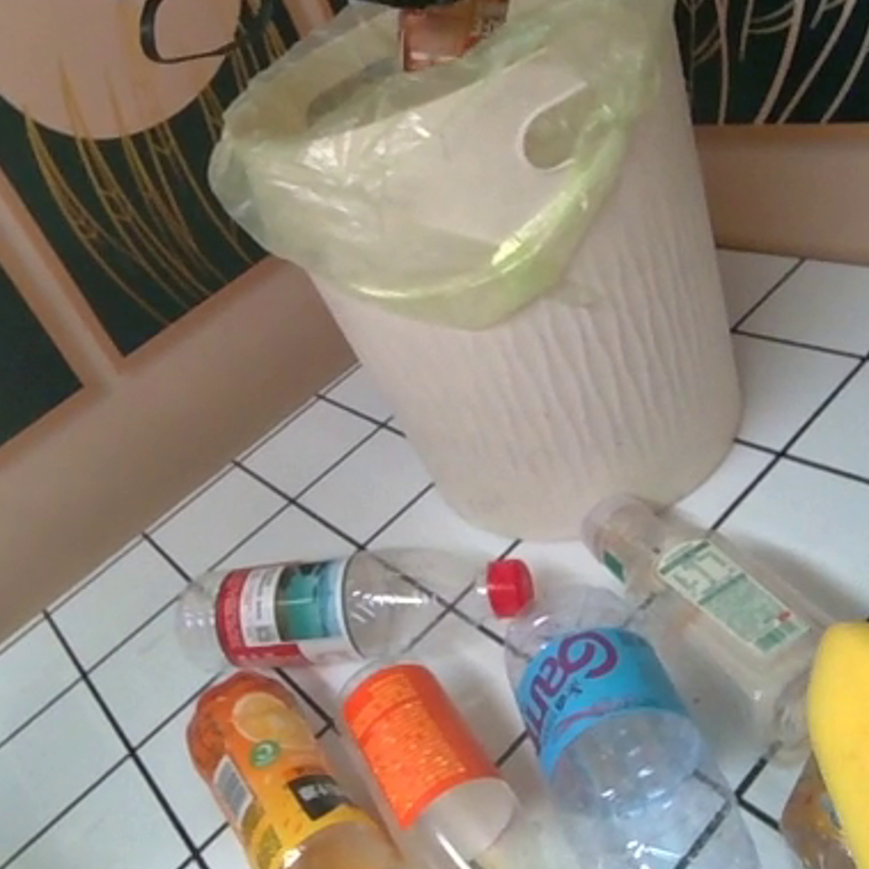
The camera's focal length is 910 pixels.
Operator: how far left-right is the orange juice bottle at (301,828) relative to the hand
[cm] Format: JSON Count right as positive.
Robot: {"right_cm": -2.2}
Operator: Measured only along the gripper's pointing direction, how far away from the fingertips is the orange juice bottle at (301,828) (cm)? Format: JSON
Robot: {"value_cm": 19.7}
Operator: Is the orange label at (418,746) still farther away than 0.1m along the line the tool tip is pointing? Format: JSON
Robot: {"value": true}
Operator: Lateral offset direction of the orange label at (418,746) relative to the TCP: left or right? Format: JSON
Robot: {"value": "right"}
